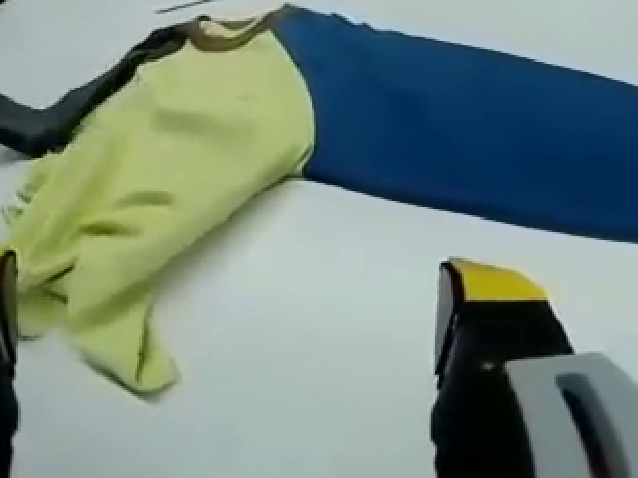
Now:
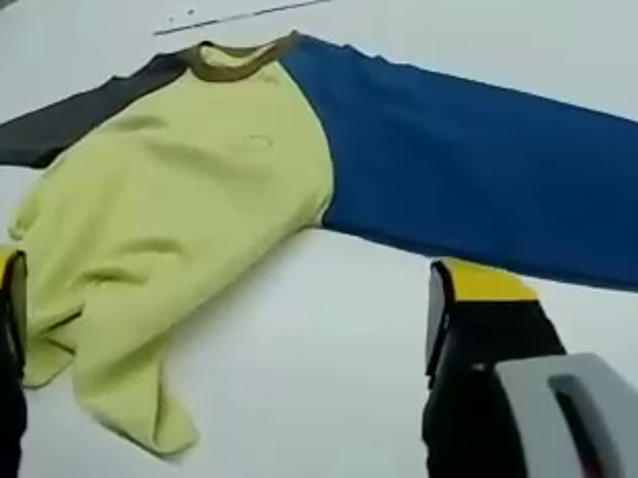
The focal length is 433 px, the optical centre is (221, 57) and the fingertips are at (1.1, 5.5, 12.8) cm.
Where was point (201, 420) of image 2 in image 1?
[183, 360]
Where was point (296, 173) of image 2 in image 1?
[278, 128]
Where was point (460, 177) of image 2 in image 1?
[438, 131]
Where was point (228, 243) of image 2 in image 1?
[213, 193]
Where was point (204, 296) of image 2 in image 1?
[188, 242]
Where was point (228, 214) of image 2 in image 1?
[215, 167]
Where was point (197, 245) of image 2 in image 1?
[185, 197]
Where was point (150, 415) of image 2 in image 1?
[134, 354]
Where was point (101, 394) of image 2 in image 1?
[89, 332]
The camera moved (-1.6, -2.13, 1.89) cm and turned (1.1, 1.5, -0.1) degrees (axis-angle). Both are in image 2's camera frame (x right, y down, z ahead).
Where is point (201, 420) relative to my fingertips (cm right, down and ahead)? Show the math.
In image 1: (183, 360)
Lens distortion: too large to triangulate
Depth by eye: about 16.7 cm
Right of the camera: about -1.0 cm
Down from the camera: about 19.0 cm
Offset = (right, down, depth) - fingertips = (-1.0, 19.0, 16.7) - (1.1, 5.5, 12.8) = (-2.1, 13.5, 3.9) cm
Would closing now pinch that exact spot? no
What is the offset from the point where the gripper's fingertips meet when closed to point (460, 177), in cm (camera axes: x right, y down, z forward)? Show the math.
In image 1: (438, 131)
Lens distortion: too large to triangulate
Depth by eye: about 21.9 cm
Right of the camera: about 14.0 cm
Down from the camera: about 7.0 cm
Offset = (right, down, depth) - fingertips = (14.0, 7.0, 21.9) - (1.1, 5.5, 12.8) = (12.9, 1.5, 9.1) cm
Would closing now pinch that exact spot? no
